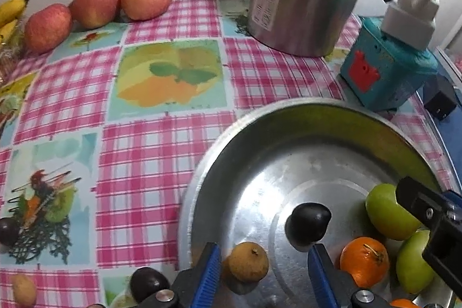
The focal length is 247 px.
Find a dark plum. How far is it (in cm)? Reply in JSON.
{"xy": [307, 222], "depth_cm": 16.5}
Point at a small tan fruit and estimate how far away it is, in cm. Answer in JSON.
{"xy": [247, 261], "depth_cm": 14.6}
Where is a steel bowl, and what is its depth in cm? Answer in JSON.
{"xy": [217, 165], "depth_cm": 15.9}
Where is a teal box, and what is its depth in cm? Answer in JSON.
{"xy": [386, 77], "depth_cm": 20.6}
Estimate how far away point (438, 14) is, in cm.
35.3
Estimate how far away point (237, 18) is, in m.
0.289
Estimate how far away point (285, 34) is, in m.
0.247
